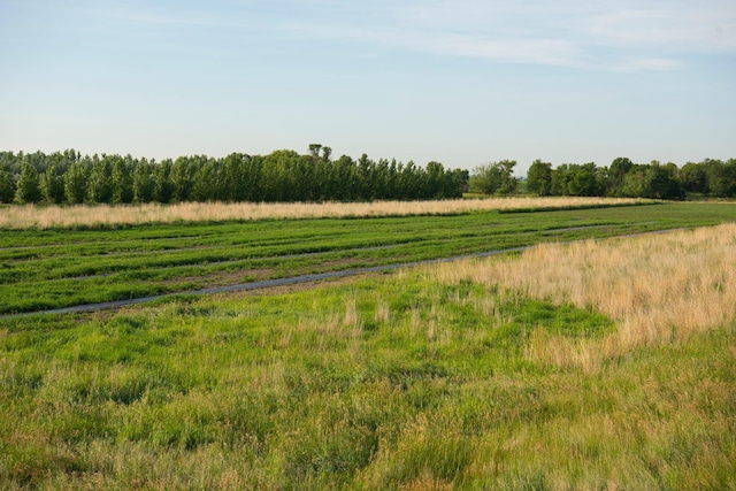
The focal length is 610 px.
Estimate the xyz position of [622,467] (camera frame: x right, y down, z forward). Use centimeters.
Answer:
(228, 198, 545)

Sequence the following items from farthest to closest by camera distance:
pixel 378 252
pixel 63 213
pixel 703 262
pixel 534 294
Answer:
1. pixel 63 213
2. pixel 378 252
3. pixel 703 262
4. pixel 534 294

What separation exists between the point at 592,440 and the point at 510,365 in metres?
3.53

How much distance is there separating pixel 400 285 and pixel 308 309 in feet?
13.7

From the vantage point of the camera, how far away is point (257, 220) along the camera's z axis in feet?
135

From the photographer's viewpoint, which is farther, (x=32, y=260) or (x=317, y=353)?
(x=32, y=260)

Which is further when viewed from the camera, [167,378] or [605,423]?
[167,378]

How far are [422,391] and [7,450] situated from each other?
4761mm

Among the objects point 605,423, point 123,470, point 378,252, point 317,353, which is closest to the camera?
point 123,470

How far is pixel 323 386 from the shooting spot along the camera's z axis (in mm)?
8273

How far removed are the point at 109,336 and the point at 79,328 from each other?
1.08m

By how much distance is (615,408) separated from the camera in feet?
23.8

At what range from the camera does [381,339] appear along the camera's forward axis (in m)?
11.4

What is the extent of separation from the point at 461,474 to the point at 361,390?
256 centimetres

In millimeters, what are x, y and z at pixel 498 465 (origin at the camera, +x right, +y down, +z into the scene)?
(1221, 2055, 5707)

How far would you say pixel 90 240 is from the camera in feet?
91.1

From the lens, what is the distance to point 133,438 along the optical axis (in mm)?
6547

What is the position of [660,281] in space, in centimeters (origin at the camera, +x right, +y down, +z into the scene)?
(771, 94, 1606)

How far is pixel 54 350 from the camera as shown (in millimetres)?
10102

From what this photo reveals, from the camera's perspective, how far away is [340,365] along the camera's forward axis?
9516mm

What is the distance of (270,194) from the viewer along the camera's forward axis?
70812 mm

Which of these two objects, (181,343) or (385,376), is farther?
(181,343)

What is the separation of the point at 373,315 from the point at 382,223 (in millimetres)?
29681
